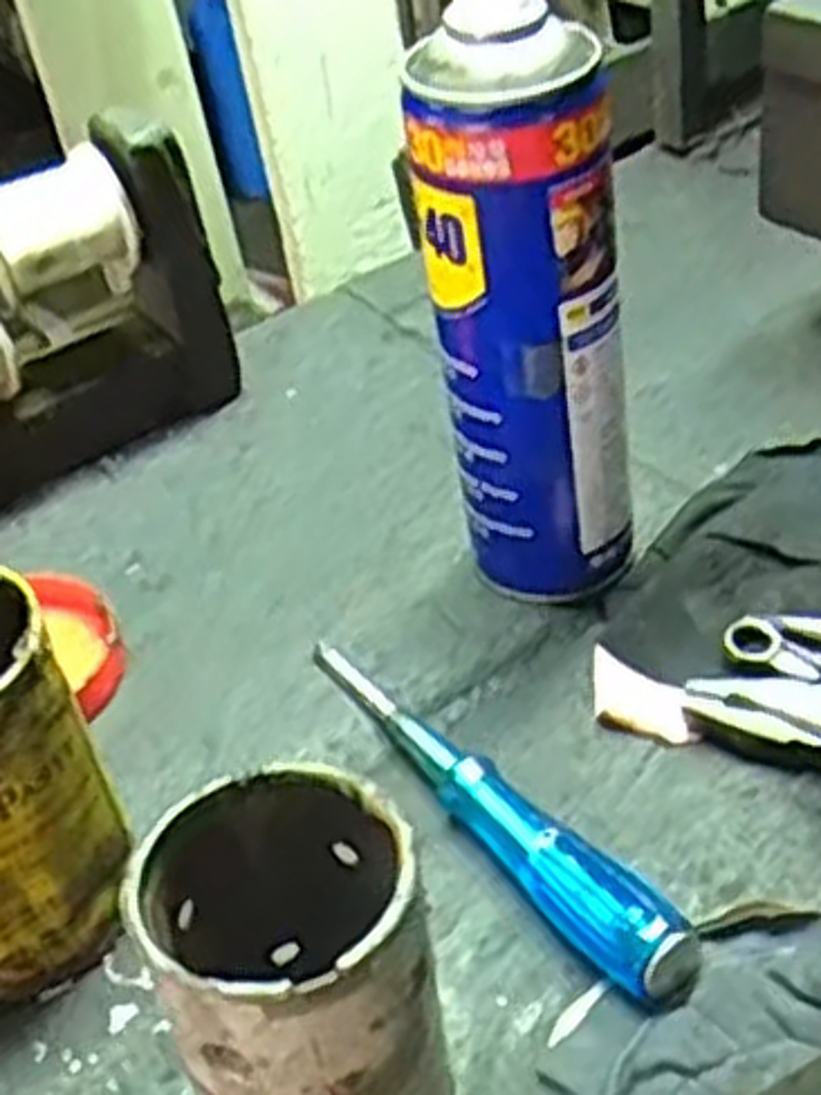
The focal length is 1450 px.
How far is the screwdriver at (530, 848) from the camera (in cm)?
47.7
